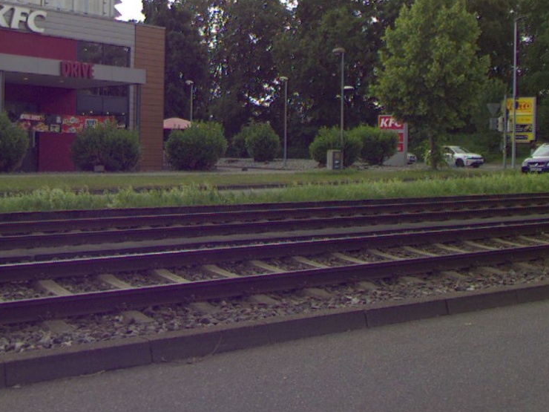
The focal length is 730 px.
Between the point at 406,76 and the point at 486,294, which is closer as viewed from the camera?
the point at 486,294

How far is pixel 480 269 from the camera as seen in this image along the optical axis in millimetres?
8337

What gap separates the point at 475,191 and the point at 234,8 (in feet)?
194

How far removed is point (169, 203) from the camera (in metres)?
13.0

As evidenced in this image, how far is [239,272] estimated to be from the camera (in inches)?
303

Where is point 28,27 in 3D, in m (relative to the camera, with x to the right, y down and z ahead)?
(-11.82, -8.28, 33.48)

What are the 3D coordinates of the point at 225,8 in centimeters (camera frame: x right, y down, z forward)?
(-497, -1956, 7512)

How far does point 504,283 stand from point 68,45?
31759 millimetres

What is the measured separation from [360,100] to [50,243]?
62170 millimetres

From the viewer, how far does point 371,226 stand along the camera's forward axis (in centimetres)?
1134

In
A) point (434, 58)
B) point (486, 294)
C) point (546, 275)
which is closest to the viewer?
point (486, 294)

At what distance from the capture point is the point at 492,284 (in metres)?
7.39

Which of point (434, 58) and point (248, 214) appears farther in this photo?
point (434, 58)

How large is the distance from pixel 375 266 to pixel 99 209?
579 centimetres

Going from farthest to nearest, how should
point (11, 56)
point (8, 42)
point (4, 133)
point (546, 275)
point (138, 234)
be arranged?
point (8, 42) → point (11, 56) → point (4, 133) → point (138, 234) → point (546, 275)

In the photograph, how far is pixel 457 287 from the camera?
7.06m

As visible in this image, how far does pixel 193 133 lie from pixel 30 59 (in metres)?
7.94

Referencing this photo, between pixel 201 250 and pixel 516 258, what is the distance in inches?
140

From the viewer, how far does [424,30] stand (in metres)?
38.2

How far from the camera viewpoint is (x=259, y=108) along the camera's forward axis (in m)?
76.0

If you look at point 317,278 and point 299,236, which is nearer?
point 317,278

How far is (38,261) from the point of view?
22.5ft

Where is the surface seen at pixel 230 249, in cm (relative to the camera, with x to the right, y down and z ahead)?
(-52, 48, 848)
